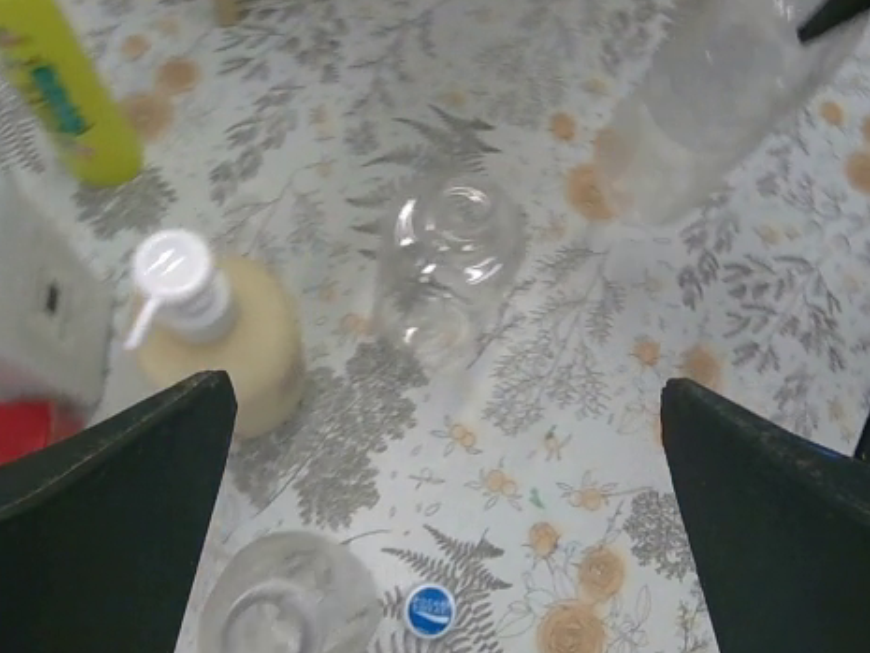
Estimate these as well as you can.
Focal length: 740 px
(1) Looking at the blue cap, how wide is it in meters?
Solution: 0.028 meters
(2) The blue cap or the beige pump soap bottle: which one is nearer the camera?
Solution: the beige pump soap bottle
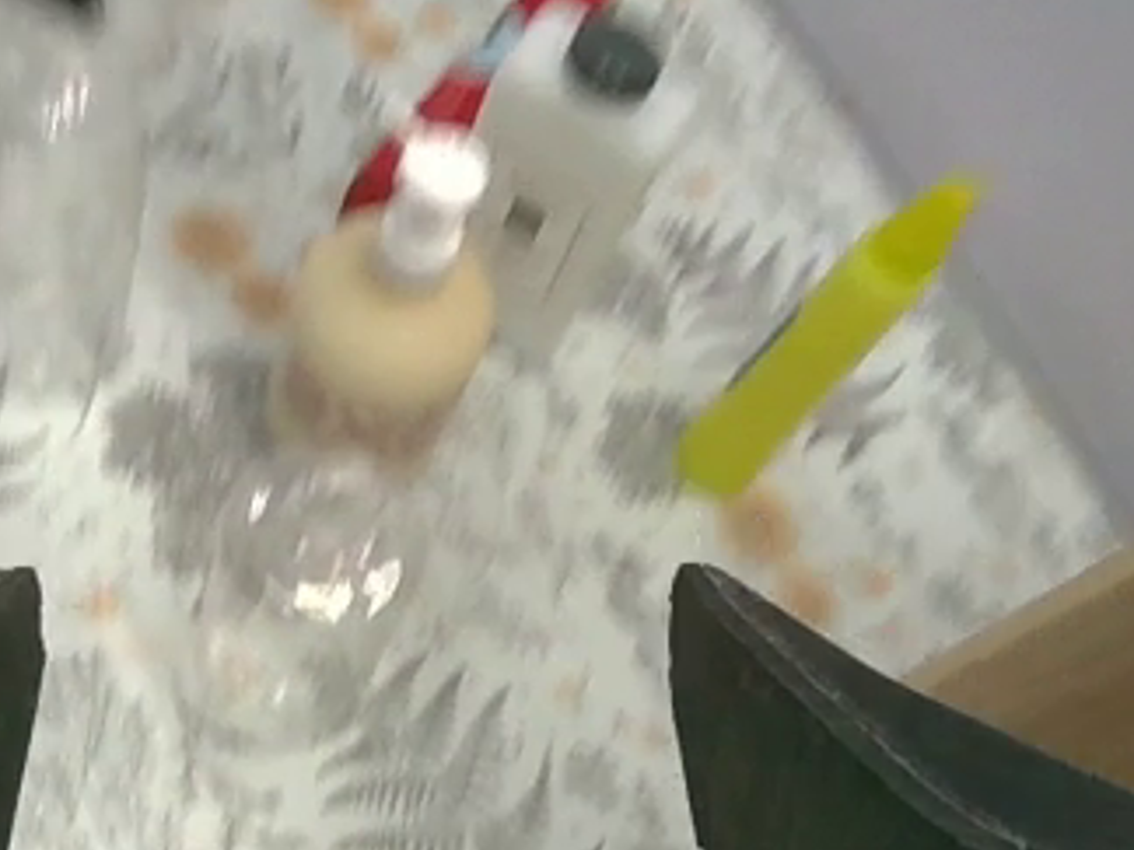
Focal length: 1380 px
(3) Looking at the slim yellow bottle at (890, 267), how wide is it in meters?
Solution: 0.032 meters
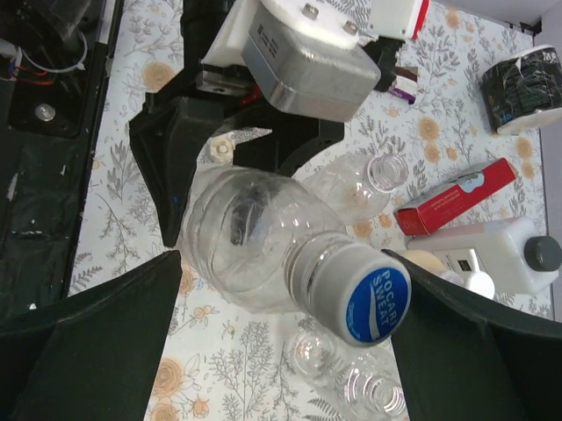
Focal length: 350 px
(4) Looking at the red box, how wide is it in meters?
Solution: 0.048 meters
